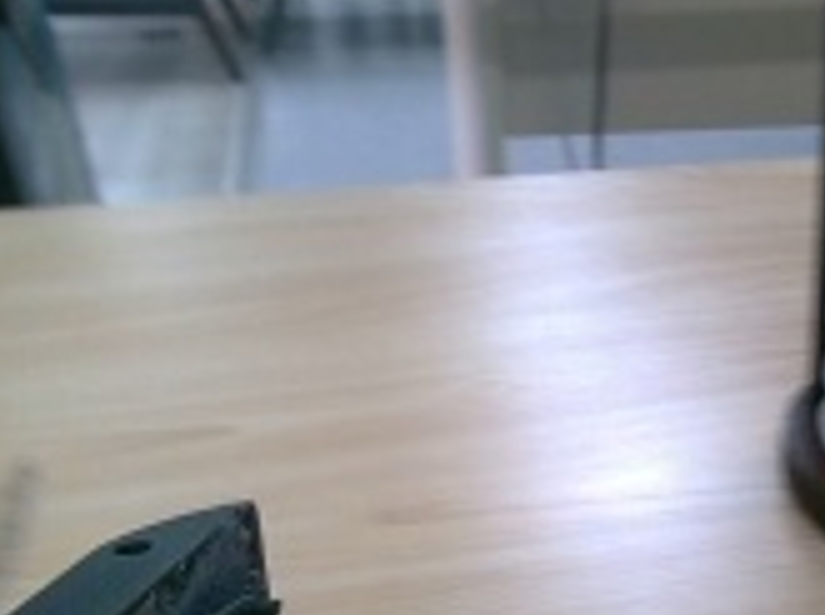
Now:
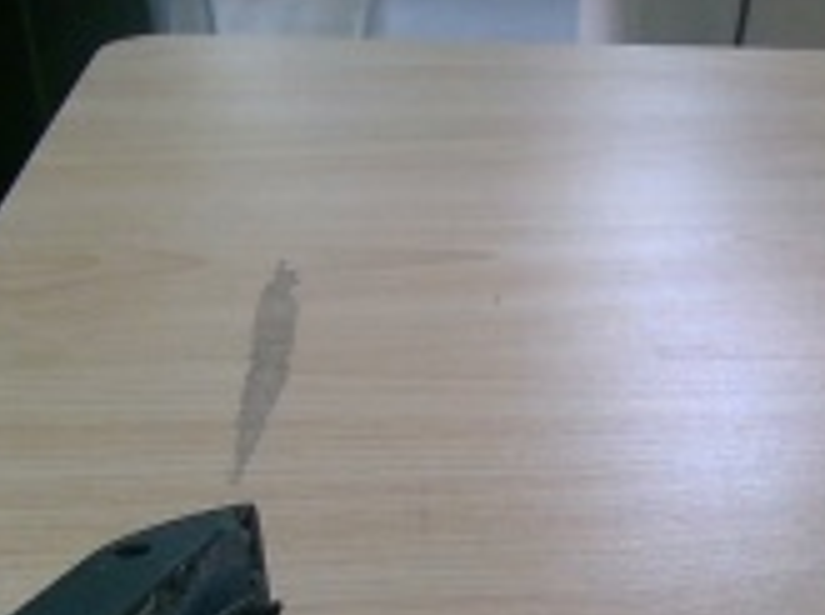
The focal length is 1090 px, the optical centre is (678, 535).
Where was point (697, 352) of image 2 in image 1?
[420, 513]
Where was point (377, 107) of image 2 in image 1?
[149, 277]
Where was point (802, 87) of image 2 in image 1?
[574, 214]
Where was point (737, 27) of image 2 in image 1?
[597, 110]
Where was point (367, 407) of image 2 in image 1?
hidden
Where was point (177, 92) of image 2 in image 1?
out of view
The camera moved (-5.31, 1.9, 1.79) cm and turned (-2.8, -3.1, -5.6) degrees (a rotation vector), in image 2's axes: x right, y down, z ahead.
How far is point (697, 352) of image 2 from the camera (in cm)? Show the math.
Same point in image 1: (420, 513)
Lens distortion: small
Without the rotation = (420, 513) rotated by (2.8, 3.1, 5.6) degrees = (487, 438)
Parallax in x = 487 − 697 = -210 px
Pixels from centre = 487 − 678 = -191 px
Depth = (focal length × move right − pixels from centre × move ahead) / parallax = (1090 × (-5.31) − (-191) × 1.79) / (-210) = (-5787.9 − (-341.89)) / (-210) = -5446.01 / (-210) = 25.9 cm
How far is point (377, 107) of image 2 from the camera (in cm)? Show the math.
Same point in image 1: (149, 277)
Lens distortion: small
Without the rotation = (149, 277) rotated by (2.8, 3.1, 5.6) degrees = (243, 180)
Parallax in x = 243 − 377 = -134 px
Pixels from centre = 243 − 678 = -435 px
Depth = (focal length × move right − pixels from centre × move ahead) / parallax = (1090 × (-5.31) − (-435) × 1.79) / (-134) = (-5787.9 − (-778.65)) / (-134) = -5009.25 / (-134) = 37.4 cm
